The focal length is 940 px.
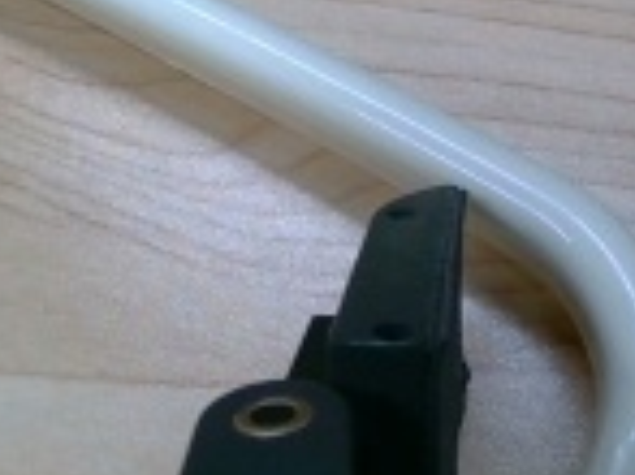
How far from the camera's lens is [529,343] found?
10.5 cm

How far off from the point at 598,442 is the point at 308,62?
5.0cm

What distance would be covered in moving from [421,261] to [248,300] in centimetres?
4.4

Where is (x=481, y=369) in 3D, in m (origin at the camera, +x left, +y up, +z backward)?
(-0.020, -0.016, -0.111)

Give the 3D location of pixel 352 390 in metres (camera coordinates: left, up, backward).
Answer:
(-0.003, -0.012, -0.072)

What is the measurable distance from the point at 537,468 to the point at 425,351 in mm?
43

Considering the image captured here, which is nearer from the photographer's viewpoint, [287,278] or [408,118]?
[408,118]

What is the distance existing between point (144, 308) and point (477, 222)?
48 millimetres

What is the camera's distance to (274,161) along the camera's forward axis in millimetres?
129

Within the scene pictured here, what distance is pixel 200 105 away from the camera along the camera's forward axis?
0.445 feet

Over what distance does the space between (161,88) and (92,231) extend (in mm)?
23

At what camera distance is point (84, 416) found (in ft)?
0.390

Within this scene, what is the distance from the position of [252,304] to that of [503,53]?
4.9 centimetres

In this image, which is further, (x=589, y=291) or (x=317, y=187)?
(x=317, y=187)

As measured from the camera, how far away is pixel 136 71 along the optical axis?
140mm

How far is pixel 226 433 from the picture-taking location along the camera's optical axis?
0.226 ft

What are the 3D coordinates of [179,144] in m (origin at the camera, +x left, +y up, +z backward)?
(0.018, 0.013, -0.133)

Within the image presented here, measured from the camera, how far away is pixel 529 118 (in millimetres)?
125

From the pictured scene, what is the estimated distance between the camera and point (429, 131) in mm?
96

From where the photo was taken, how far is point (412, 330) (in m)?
0.071
